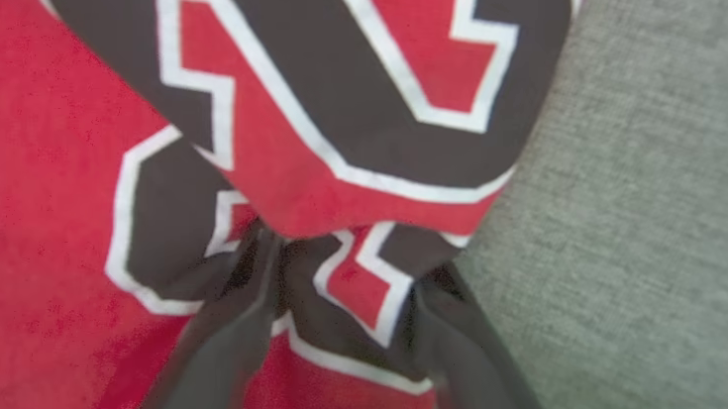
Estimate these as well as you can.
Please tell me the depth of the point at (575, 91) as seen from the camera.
78 mm
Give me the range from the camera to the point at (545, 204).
83 mm
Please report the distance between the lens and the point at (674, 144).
77 mm
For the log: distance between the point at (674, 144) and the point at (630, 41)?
17 mm
